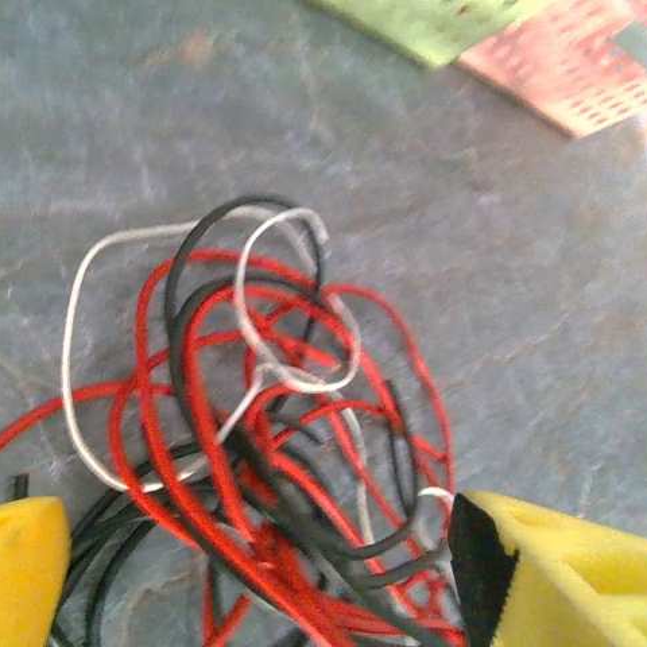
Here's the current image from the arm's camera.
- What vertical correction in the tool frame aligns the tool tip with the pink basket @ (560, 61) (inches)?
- 3.1 inches up
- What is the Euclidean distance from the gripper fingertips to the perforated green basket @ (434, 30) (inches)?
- approx. 11.3 inches
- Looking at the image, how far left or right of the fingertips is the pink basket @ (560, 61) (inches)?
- 7.7 inches to the right
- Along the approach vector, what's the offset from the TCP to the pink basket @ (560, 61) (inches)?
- approx. 12.4 inches
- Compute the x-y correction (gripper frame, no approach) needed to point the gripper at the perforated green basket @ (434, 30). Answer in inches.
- 3.7 inches to the right, 3.6 inches up
